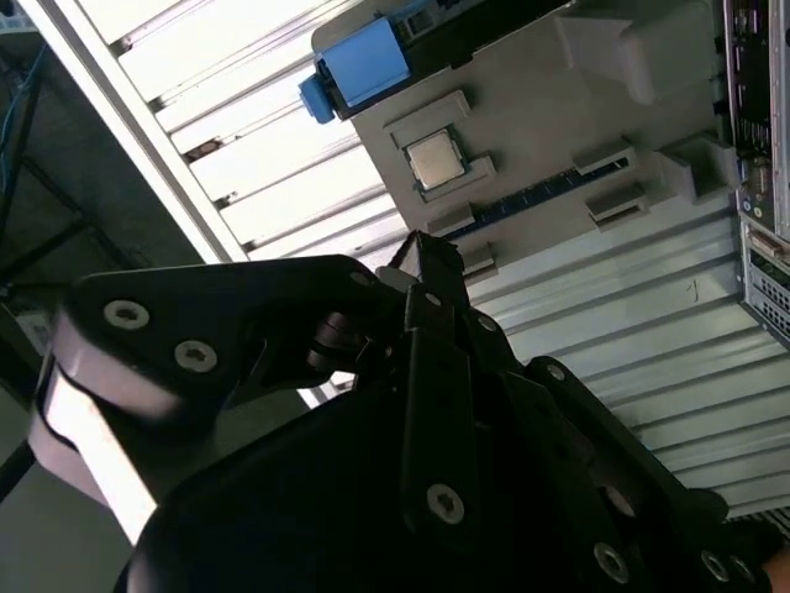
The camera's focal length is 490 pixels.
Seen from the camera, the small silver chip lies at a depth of 33.5 centimeters.
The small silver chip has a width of 3.2 centimeters.
